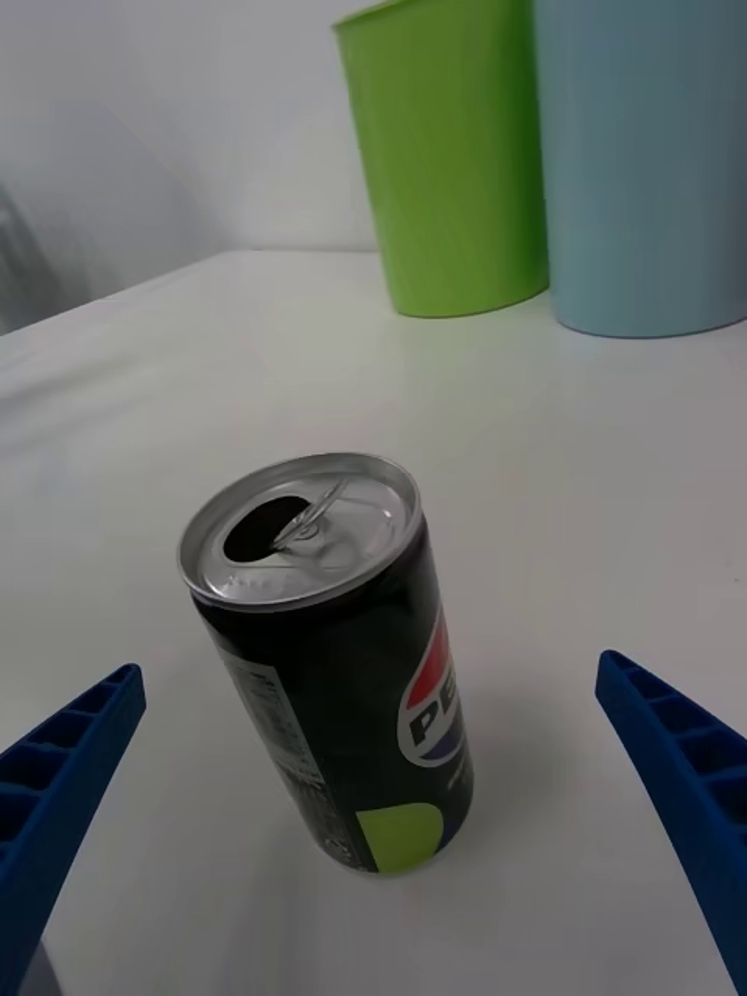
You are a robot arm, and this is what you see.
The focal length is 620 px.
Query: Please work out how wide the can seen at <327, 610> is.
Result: 47 mm.
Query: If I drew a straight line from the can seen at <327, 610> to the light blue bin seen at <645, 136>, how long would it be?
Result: 369 mm.
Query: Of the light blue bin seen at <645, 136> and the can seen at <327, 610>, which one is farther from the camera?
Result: The light blue bin.
